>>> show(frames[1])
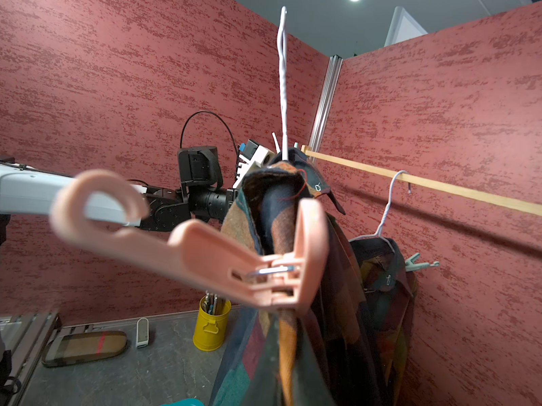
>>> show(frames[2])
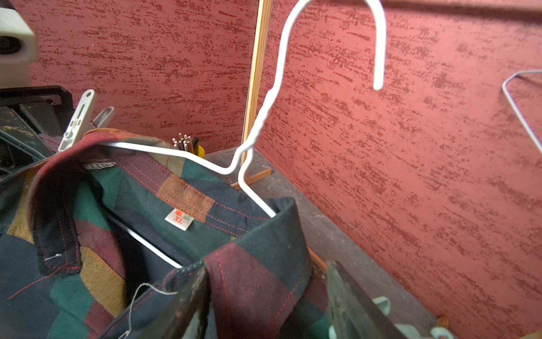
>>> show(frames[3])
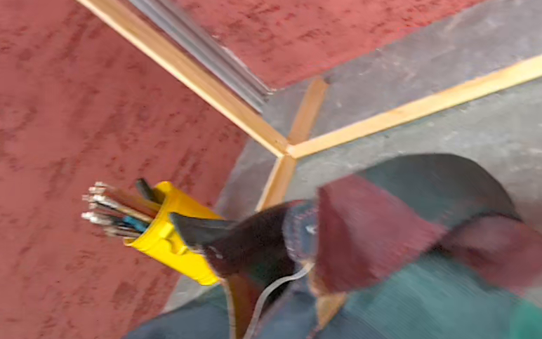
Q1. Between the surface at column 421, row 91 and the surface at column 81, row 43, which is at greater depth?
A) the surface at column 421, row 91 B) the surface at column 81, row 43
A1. B)

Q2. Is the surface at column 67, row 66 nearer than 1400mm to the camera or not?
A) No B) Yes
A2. B)

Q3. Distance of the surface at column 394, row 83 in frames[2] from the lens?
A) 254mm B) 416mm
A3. B)

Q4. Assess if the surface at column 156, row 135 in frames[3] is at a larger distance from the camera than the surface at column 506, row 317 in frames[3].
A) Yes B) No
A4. A)

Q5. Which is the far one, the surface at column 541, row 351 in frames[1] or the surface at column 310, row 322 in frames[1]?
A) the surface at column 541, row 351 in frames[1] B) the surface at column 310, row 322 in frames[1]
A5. A)

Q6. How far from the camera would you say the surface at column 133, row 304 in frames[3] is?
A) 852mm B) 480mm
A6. A)

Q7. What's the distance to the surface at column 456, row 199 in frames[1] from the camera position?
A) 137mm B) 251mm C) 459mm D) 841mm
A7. C)

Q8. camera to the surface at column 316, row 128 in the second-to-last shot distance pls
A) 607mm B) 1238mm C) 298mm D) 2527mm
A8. A)

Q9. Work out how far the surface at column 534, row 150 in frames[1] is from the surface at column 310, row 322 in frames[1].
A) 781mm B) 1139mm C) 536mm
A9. C)

